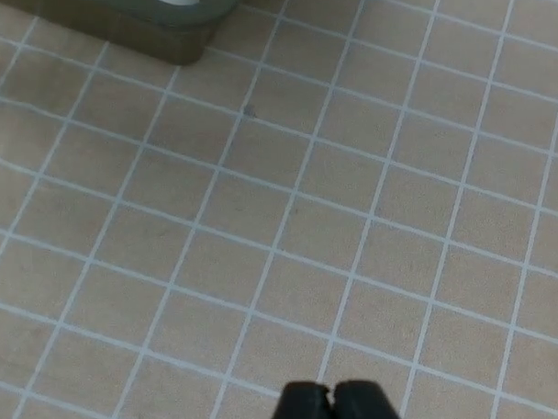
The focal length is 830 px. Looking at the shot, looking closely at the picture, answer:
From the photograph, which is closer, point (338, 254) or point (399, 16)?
point (338, 254)

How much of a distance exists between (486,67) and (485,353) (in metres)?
0.192

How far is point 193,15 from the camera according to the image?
437 millimetres

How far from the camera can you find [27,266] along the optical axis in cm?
47.0

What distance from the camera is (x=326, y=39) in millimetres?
543

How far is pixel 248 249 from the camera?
1.577ft

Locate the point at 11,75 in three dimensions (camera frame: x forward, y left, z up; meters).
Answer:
(0.520, 0.164, 0.082)

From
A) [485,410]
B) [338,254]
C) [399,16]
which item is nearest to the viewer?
[485,410]

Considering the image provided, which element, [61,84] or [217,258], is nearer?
[217,258]

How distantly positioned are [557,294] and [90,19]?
320 mm

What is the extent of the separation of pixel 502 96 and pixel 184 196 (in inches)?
8.42

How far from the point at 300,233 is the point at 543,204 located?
0.151 metres

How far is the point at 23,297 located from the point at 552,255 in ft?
1.000

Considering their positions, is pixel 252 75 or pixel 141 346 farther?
pixel 252 75

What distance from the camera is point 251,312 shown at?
46.6cm

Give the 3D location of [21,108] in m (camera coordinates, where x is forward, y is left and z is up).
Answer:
(0.510, 0.155, 0.061)

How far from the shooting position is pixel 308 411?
0.103 meters

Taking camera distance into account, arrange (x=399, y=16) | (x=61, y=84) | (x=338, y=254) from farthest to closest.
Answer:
(x=399, y=16) → (x=61, y=84) → (x=338, y=254)

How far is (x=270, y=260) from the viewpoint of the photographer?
47.9 cm

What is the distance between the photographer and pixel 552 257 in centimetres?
48.9

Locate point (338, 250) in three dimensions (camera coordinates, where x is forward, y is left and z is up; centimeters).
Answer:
(48.4, -3.5, -2.4)

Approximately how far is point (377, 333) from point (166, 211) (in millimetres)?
141

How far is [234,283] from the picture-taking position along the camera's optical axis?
0.472 m
